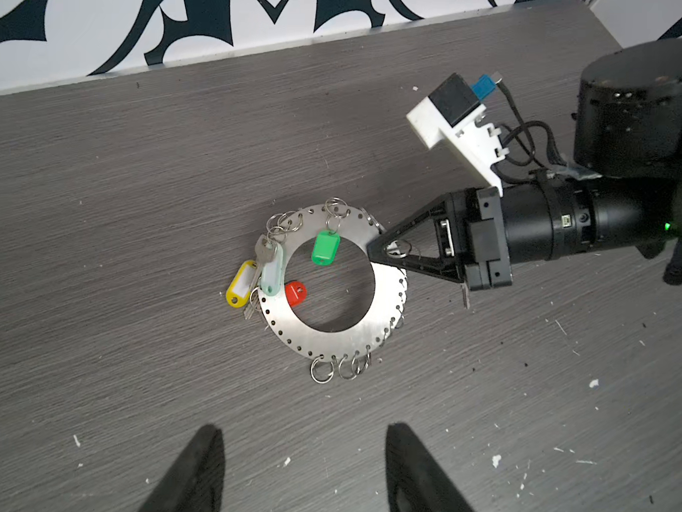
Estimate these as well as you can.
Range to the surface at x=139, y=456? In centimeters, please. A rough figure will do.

About 27 cm.

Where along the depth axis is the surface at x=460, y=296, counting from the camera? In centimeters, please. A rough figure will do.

Close to 38 cm.

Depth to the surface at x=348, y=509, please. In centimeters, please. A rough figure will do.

I'd say 29 cm.

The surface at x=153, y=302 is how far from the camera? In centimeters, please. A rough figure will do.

It's 31 cm away.

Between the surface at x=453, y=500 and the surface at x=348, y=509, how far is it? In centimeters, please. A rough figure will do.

27 cm

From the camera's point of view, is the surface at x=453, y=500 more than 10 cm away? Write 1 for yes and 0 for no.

0

